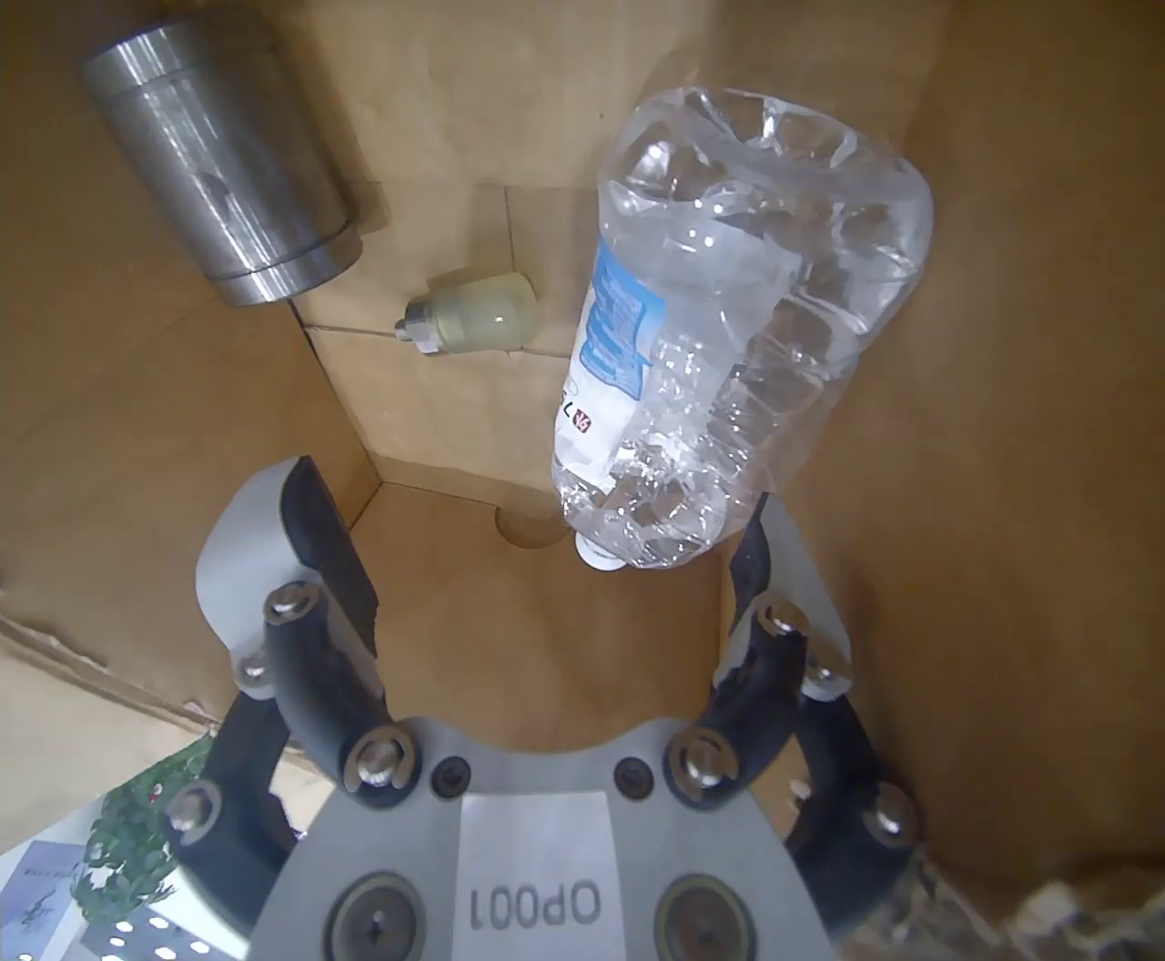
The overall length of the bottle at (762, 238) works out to 0.139 metres.
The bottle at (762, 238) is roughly 0.077 metres across.
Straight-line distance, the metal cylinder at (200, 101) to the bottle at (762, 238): 0.146 metres.
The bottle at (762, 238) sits 0.097 metres from the camera.
